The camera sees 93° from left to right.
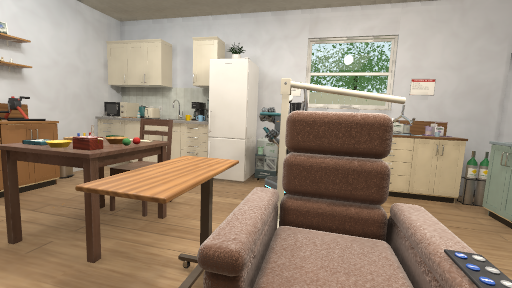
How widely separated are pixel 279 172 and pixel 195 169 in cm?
102.4

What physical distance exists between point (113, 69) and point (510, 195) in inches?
230.92

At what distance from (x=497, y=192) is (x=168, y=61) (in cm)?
496.2

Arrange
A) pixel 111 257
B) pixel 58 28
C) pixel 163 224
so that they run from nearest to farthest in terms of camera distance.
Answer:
pixel 111 257 < pixel 163 224 < pixel 58 28

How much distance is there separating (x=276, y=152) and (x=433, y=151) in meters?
2.069

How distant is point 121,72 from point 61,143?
126.10 inches

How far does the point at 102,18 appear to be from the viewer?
4321 millimetres

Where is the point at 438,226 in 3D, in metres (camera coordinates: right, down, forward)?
(0.715, 0.323, 0.950)

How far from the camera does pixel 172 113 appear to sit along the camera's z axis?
4.603m

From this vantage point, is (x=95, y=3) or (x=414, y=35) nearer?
(x=414, y=35)

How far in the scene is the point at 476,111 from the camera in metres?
3.403

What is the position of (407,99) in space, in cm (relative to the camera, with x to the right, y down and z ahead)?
(224.9, -66.1, 360.1)

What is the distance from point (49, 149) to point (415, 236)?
2.137 meters

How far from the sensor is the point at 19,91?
320.6 cm

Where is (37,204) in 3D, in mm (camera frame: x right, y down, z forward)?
(-2327, 644, 2583)

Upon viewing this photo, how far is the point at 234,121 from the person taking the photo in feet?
11.805

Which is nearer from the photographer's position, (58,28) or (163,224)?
(163,224)

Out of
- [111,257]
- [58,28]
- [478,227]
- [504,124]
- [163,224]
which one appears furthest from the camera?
[58,28]

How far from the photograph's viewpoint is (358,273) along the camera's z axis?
0.893 meters

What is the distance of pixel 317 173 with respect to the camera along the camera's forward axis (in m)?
1.270

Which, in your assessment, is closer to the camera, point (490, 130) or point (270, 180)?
point (270, 180)

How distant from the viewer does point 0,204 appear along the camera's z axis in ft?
8.344

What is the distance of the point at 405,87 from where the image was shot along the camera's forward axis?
359.2 centimetres
